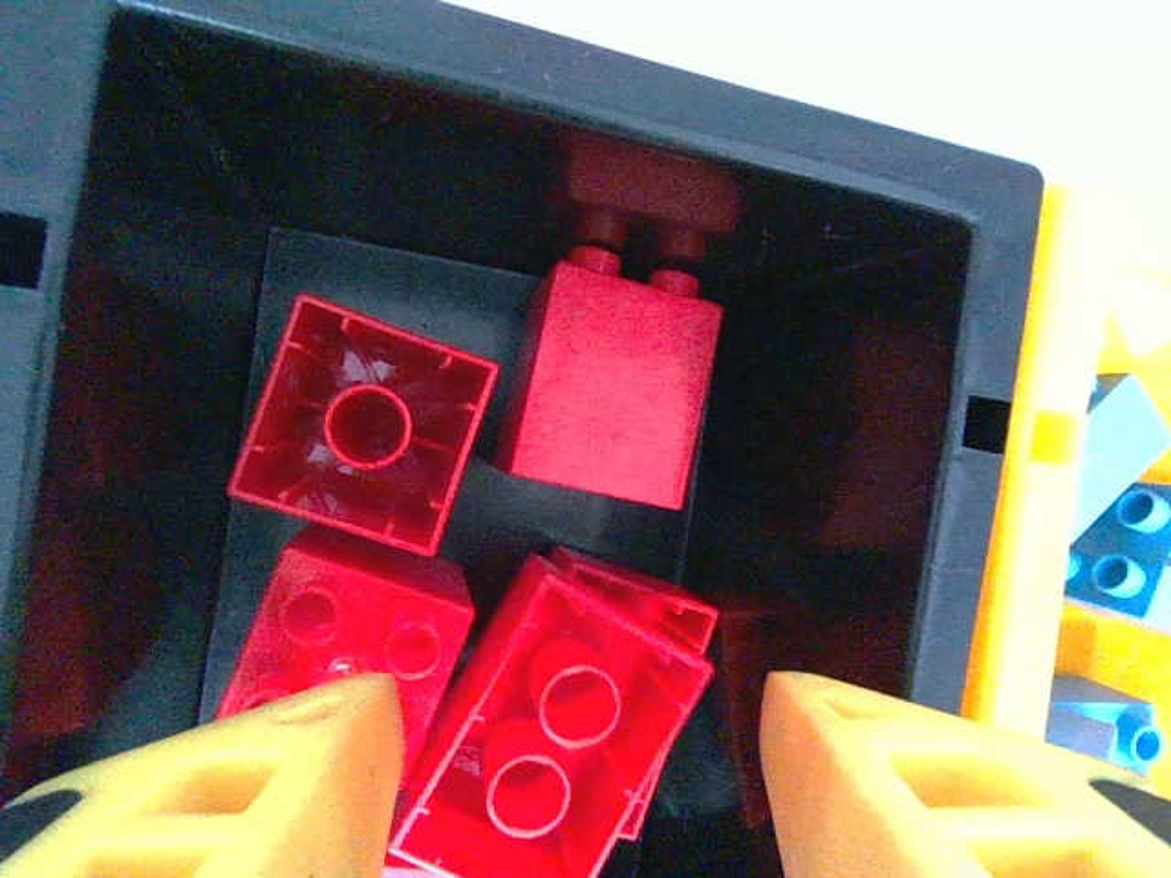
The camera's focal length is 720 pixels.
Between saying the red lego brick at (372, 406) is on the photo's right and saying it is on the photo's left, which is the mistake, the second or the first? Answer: the first
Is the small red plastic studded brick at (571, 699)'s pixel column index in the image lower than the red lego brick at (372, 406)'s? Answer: no
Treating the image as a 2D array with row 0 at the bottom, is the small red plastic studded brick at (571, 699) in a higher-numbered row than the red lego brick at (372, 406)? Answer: no
